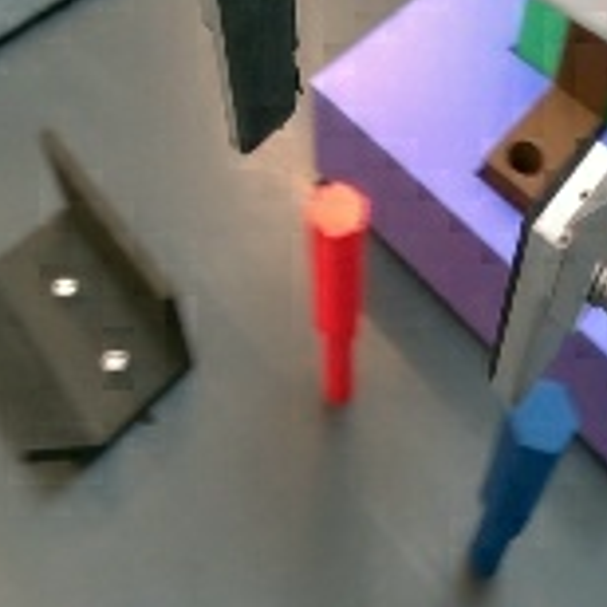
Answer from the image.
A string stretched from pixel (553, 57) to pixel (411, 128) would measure 9 cm.
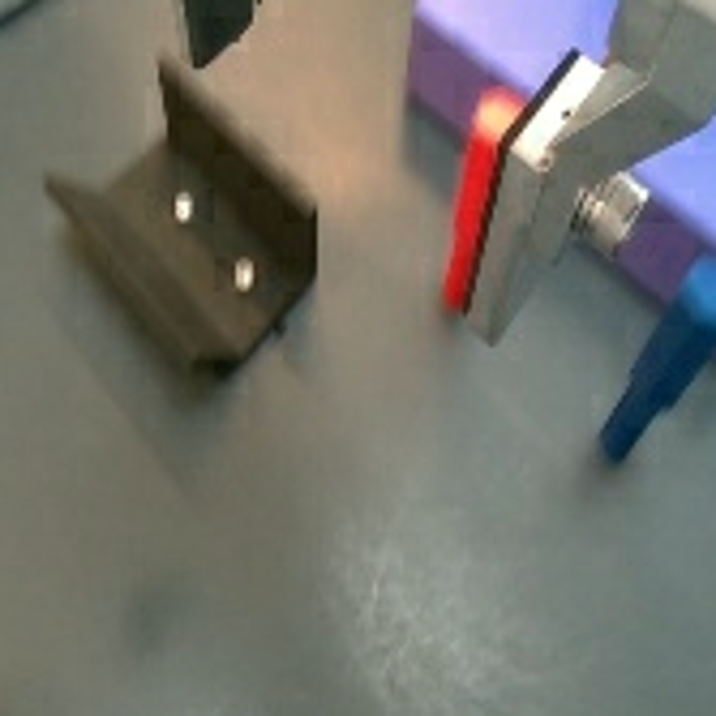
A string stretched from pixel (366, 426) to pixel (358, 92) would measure 18 cm.
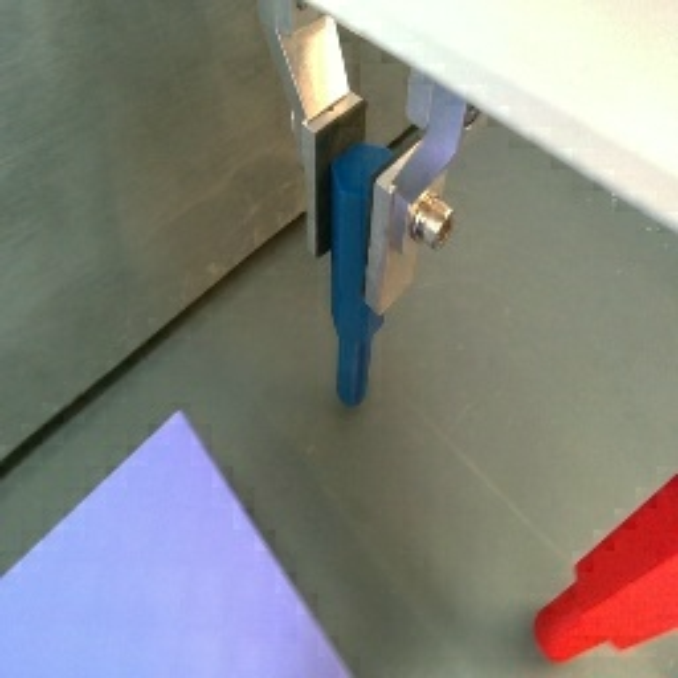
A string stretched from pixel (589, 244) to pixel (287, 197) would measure 20 cm.
